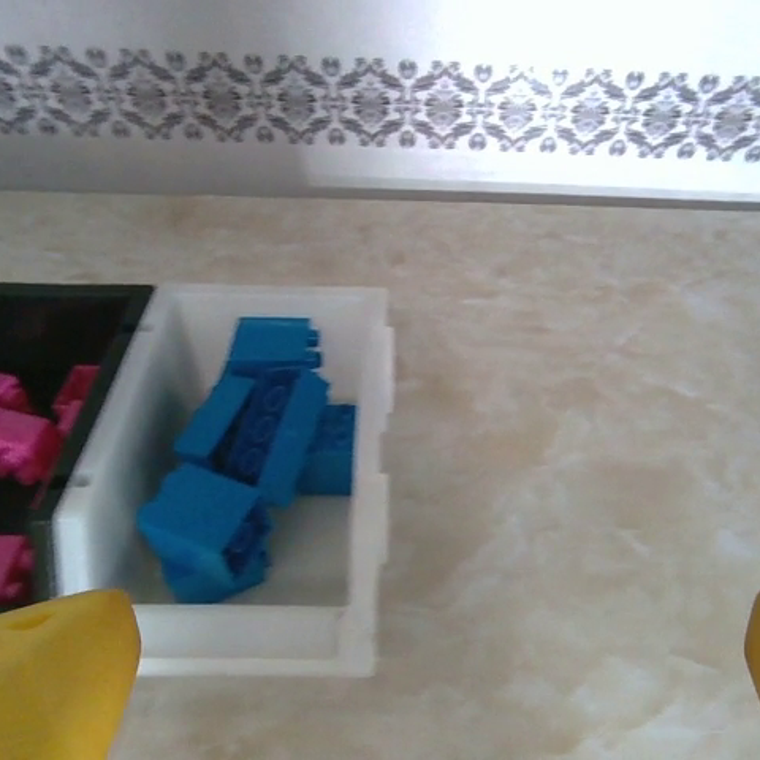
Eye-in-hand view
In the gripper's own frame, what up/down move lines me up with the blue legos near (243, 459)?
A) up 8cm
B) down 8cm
B
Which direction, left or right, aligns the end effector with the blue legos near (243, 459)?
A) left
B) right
A
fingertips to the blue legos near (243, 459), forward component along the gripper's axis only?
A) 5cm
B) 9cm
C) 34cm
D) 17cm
D
